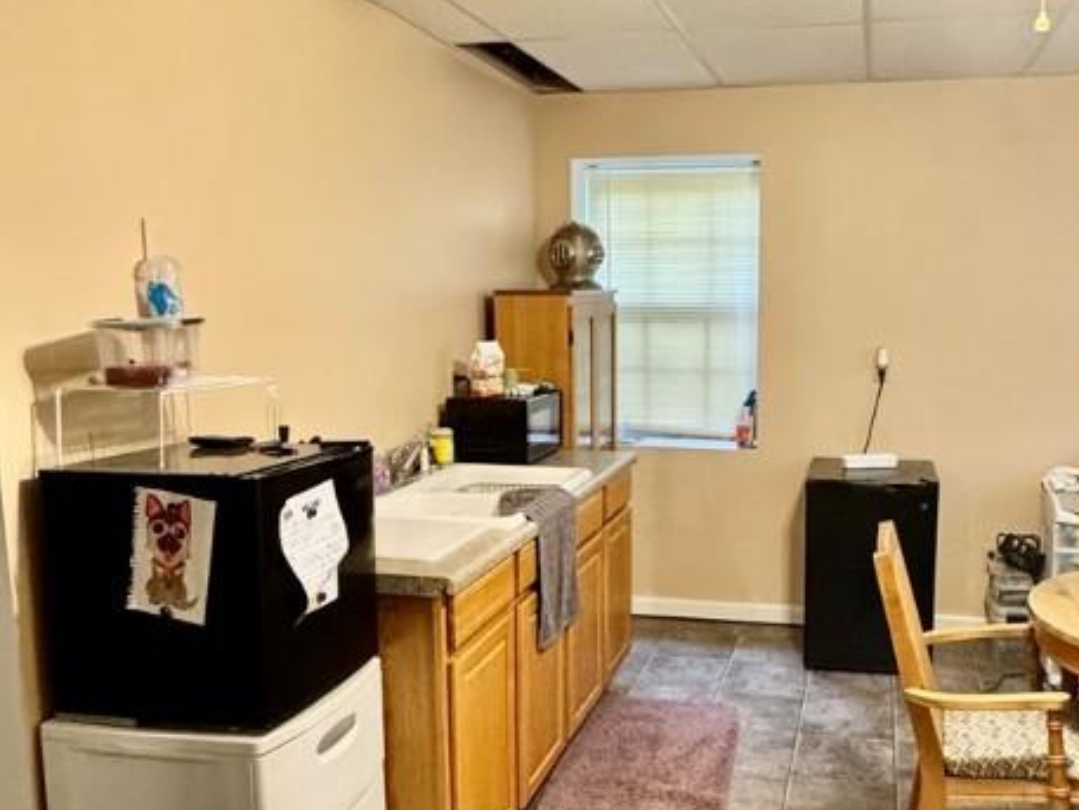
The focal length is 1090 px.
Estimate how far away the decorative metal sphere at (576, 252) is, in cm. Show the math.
Edge pixels: (572, 220), (572, 291)
Real span: about 31.8 cm
Span in the image = 291 - 220 = 71 px
Distance from the camera = focal length * real span / span in the image = 1090 * 31.8 / 71 = 488.2 cm
